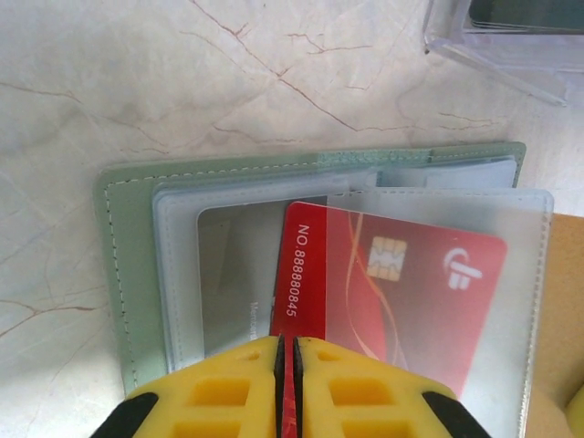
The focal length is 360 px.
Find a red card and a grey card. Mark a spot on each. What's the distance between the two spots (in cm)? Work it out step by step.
Red card: pixel (392, 292), depth ≈ 9.3 cm
Grey card: pixel (233, 274), depth ≈ 10.1 cm
Gap in the image plane ≈ 4.3 cm
Depth gap = 10.1 - 9.3 = 0.8 cm
Total distance = sqrt(gap in the image plane^2 + depth gap^2) = sqrt(4.3^2 + 0.8^2) = 4.4 cm
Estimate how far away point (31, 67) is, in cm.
6.8
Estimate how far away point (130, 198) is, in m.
0.09
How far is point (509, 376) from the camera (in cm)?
8.7
